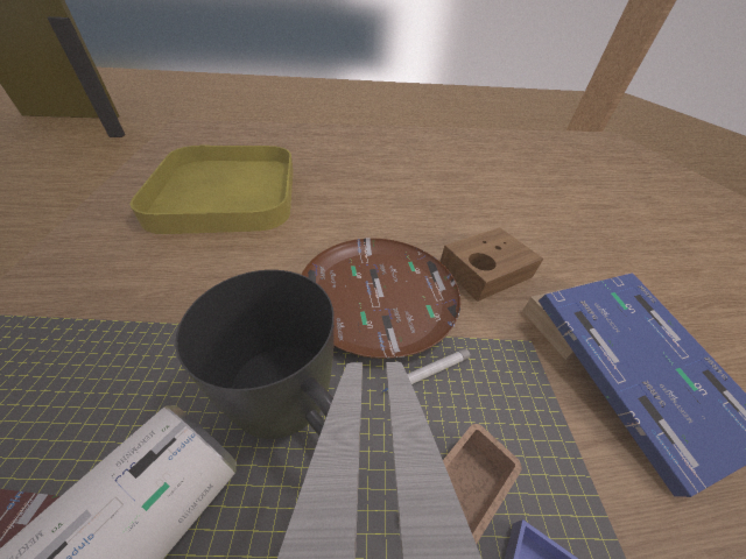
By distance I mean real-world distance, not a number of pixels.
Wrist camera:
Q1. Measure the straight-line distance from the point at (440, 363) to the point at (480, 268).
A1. 16 centimetres

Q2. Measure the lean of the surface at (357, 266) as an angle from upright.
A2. 90°

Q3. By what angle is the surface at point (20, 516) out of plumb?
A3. 90°

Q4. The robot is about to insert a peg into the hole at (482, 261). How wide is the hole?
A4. 3 centimetres

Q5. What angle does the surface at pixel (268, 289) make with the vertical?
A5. 2°

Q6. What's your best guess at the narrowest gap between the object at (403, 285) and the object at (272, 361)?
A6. 1 centimetre

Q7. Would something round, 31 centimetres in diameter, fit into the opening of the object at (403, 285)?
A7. no

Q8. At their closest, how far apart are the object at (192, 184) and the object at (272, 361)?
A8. 21 centimetres

